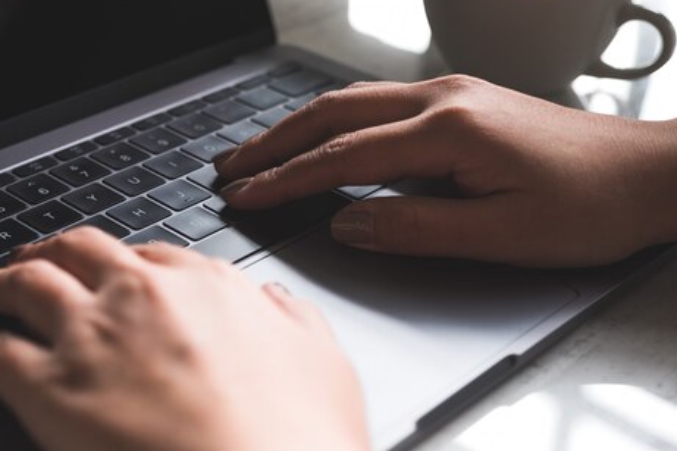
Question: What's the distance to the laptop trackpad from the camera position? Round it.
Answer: roughly 18 in

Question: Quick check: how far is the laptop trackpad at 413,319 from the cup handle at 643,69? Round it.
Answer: roughly 7 in

